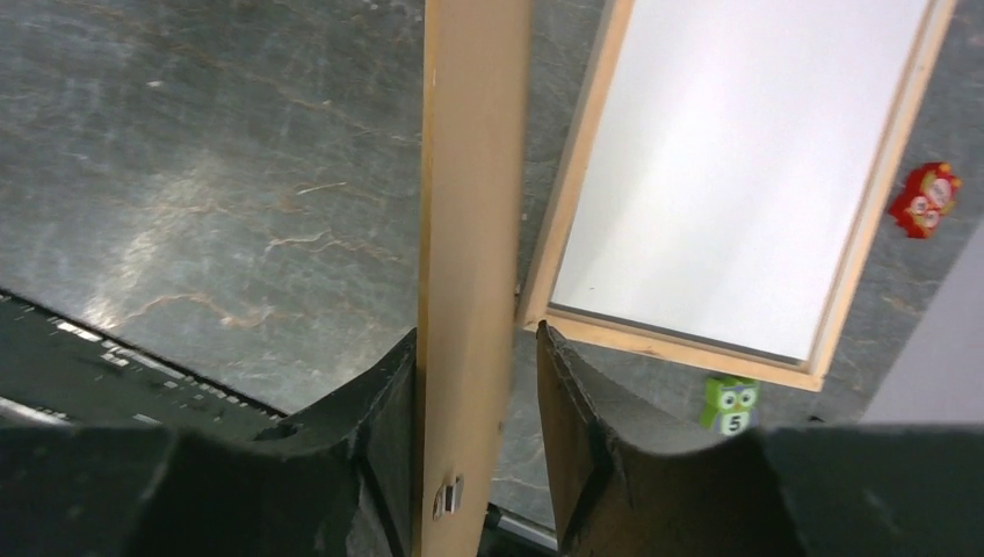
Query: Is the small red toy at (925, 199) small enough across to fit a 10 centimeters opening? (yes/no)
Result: yes
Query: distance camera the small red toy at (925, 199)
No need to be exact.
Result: 50 centimeters
